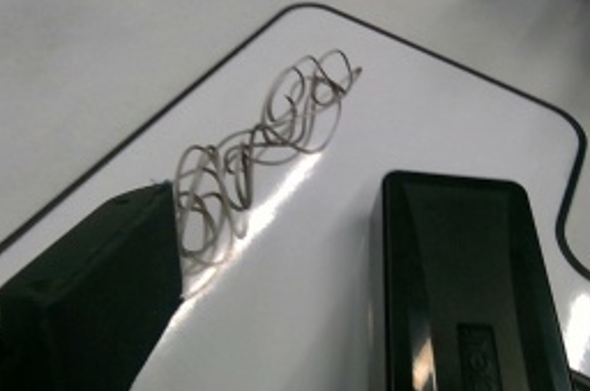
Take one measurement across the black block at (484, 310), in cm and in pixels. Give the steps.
Real span ≈ 4.8 cm
Opposite edges: (383, 310), (554, 310)
Apparent span = 554 - 383 = 171 px
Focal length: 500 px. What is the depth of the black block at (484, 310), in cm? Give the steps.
Depth = focal length * real span / apparent span = 500 * 4.8 / 171 = 14.0 cm
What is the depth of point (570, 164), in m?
0.216
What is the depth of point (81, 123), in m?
0.201
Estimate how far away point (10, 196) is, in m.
0.177
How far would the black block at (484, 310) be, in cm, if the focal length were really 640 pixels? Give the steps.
Depth = focal length * real span / apparent span = 640 * 4.8 / 171 = 18.0 cm
